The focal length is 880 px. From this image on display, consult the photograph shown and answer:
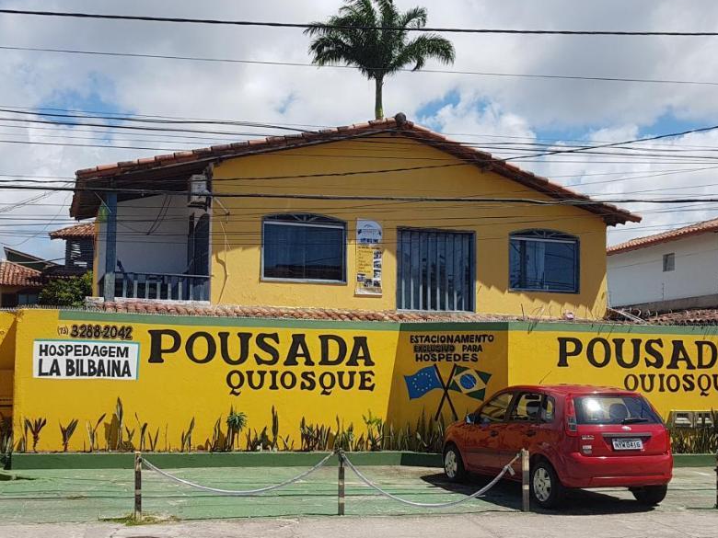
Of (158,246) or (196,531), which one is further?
(158,246)

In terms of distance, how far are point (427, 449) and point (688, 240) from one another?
50.5 ft

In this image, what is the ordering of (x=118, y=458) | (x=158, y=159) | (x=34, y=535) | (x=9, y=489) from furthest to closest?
(x=158, y=159) → (x=118, y=458) → (x=9, y=489) → (x=34, y=535)

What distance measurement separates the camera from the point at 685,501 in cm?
1183

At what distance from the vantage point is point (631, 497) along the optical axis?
473 inches

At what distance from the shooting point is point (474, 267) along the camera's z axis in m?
21.1

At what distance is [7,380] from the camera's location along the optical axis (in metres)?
14.7

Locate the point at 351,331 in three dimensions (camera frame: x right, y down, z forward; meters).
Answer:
(-0.14, 1.11, 15.61)

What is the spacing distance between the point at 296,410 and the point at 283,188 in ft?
20.8

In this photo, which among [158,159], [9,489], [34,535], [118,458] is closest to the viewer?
[34,535]

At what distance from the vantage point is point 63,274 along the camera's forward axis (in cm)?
3910

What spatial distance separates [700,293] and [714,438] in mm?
10986

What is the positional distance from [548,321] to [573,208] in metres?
6.99

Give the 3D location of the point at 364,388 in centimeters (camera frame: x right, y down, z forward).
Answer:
(9, 212, 1555)

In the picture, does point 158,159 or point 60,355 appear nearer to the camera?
point 60,355

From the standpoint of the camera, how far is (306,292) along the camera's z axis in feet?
65.0

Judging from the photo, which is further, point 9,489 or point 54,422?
point 54,422

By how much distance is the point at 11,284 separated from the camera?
1618 inches

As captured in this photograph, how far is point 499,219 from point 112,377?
1059 cm

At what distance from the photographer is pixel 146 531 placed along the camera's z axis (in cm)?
923

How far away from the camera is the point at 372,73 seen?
35697mm

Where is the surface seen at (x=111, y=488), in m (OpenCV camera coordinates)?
(-3.37, 3.00, 11.98)

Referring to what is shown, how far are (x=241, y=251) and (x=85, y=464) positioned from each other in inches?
268
